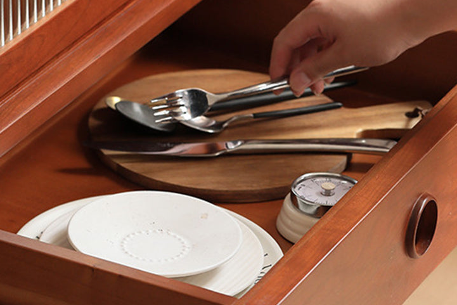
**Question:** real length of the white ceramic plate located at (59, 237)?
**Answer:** The true length of the white ceramic plate located at (59, 237), not its pixel size, is 0.186m.

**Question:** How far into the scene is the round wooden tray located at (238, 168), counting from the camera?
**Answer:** From where the picture was taken, the round wooden tray located at (238, 168) is about 1.177m away.

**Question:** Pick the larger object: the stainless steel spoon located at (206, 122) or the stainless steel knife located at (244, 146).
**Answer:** By real-world size, the winner out of the stainless steel spoon located at (206, 122) and the stainless steel knife located at (244, 146) is the stainless steel knife.

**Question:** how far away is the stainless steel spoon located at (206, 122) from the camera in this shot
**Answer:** In camera coordinates, the stainless steel spoon located at (206, 122) has a depth of 1.234m.

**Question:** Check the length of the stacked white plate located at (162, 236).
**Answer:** The longest measurement of the stacked white plate located at (162, 236) is around 0.186m.

